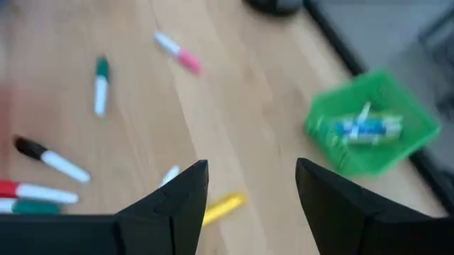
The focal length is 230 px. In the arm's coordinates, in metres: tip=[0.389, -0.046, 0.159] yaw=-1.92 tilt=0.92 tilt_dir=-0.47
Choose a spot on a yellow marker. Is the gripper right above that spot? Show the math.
Yellow marker: pixel (220, 209)
Going straight down, the gripper lands at: (214, 223)
Gap right in the picture: about 0.005 m
Gap up in the picture: about 0.012 m
Picture right, in the arm's axes = (cos(yaw), sin(yaw)) = (cos(-1.92), sin(-1.92)) = (-0.342, -0.940)
Picture up, in the arm's axes = (-sin(yaw), cos(yaw)) = (0.940, -0.342)
Move = gap right * picture right + gap up * picture up = 0.005 * (-0.342, -0.940) + 0.012 * (0.940, -0.342) = (0.010, -0.009) m
New position = tip + move = (0.389, -0.046) + (0.010, -0.009) = (0.399, -0.055) m
Length of the move = sqrt(0.010^2 + (-0.009)^2) = 0.013 m
Lined up (within 0.02 m)? 0.013 < 0.02, so yes
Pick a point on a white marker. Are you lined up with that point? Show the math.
White marker: pixel (29, 148)
Going straight down, the gripper lands at: (214, 223)
Gap right in the picture: about -0.196 m
Gap up in the picture: about 0.063 m
Picture right, in the arm's axes = (cos(yaw), sin(yaw)) = (cos(-1.92), sin(-1.92)) = (-0.342, -0.940)
Picture up, in the arm's axes = (-sin(yaw), cos(yaw)) = (0.940, -0.342)
Move = gap right * picture right + gap up * picture up = -0.196 * (-0.342, -0.940) + 0.063 * (0.940, -0.342) = (0.126, 0.163) m
New position = tip + move = (0.389, -0.046) + (0.126, 0.163) = (0.515, 0.117) m
Length of the move = sqrt(0.126^2 + 0.163^2) = 0.206 m
Lined up (within 0.02 m)? 0.206 >= 0.02, so no
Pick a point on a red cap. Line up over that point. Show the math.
Red cap: pixel (8, 186)
Going straight down, the gripper lands at: (214, 223)
Gap right in the picture: about -0.199 m
Gap up in the picture: about 0.023 m
Picture right, in the arm's axes = (cos(yaw), sin(yaw)) = (cos(-1.92), sin(-1.92)) = (-0.342, -0.940)
Picture up, in the arm's axes = (-sin(yaw), cos(yaw)) = (0.940, -0.342)
Move = gap right * picture right + gap up * picture up = -0.199 * (-0.342, -0.940) + 0.023 * (0.940, -0.342) = (0.090, 0.179) m
New position = tip + move = (0.389, -0.046) + (0.090, 0.179) = (0.479, 0.133) m
Length of the move = sqrt(0.090^2 + 0.179^2) = 0.200 m
Lined up to begin with (within 0.02 m)? 0.200 >= 0.02, so no
